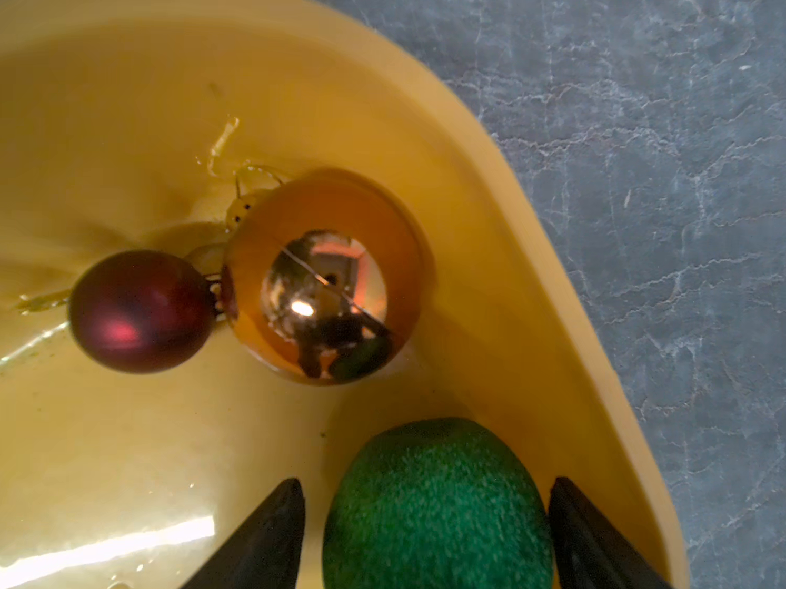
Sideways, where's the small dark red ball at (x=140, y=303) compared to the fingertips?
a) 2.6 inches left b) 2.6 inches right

a) 2.6 inches left

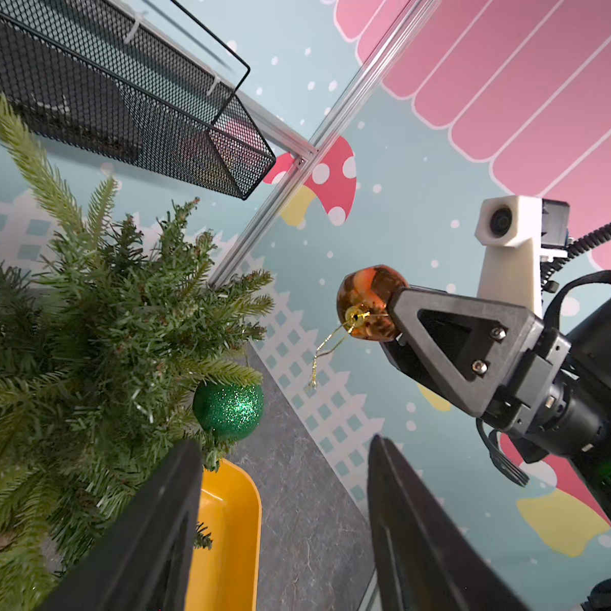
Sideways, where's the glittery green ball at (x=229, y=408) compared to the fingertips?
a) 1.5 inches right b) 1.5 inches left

b) 1.5 inches left

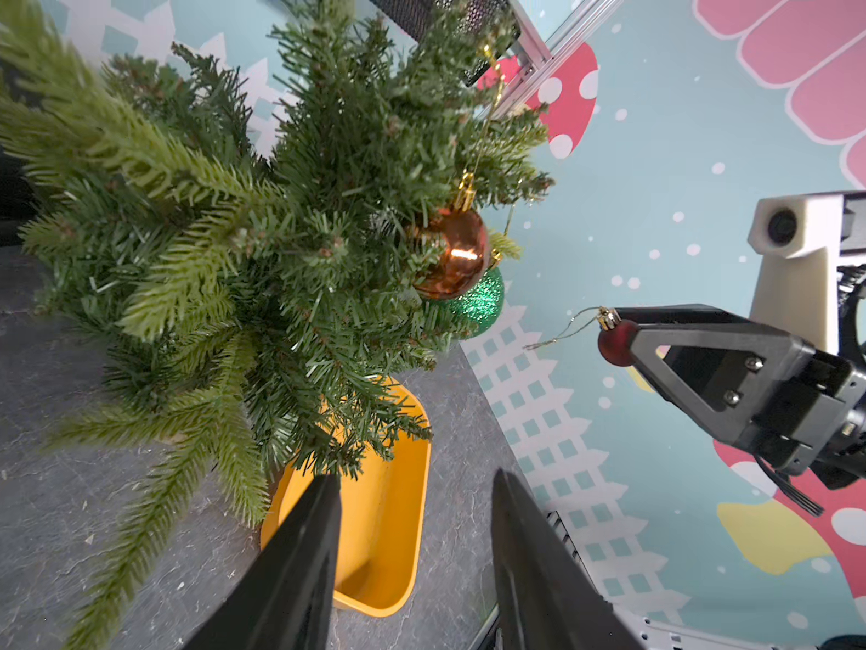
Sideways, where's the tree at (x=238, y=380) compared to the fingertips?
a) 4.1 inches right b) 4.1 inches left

b) 4.1 inches left

